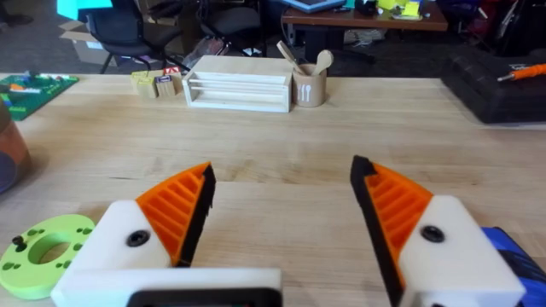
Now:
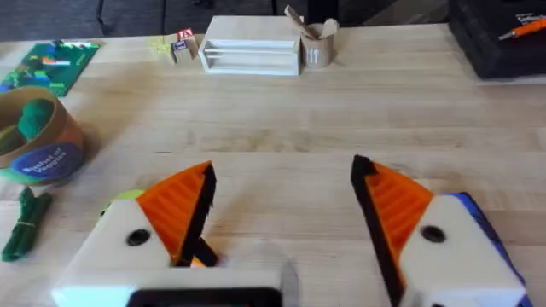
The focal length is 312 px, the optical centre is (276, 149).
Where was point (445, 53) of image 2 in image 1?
[442, 100]
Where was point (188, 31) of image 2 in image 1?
[176, 68]
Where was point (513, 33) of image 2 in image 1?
[512, 75]
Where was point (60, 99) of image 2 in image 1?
[17, 122]
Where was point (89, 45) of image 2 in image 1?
[66, 78]
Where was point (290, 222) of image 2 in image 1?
[272, 263]
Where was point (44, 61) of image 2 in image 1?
[12, 88]
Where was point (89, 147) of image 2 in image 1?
[31, 170]
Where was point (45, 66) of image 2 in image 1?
[12, 93]
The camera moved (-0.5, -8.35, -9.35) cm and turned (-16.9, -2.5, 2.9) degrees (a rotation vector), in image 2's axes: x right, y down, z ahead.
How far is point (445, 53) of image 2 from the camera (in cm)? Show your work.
Same point in image 1: (442, 100)
Lens distortion: small
With the camera's turn undone = (442, 100) rotated by (16.9, 2.5, -2.9) degrees = (473, -15)
Disparity in y = -15 - 53 = -68 px
Pixels from centre = -15 - 149 = -164 px
Depth = (focal length · move down - pixels from centre · move ahead) / disparity = (312 · (-8.35) - (-164) · (-9.35)) / (-68) = (-2605.2 - 1533.4) / (-68) = -4138.6 / (-68) = 60.9 cm
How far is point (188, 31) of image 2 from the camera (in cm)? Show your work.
Same point in image 1: (176, 68)
Lens distortion: small
With the camera's turn undone = (176, 68) rotated by (16.9, 2.5, -2.9) degrees = (172, -34)
Disparity in y = -34 - 31 = -65 px
Pixels from centre = -34 - 149 = -183 px
Depth = (focal length · move down - pixels from centre · move ahead) / disparity = (312 · (-8.35) - (-183) · (-9.35)) / (-65) = (-2605.2 - 1711.05) / (-65) = -4316.25 / (-65) = 66.4 cm
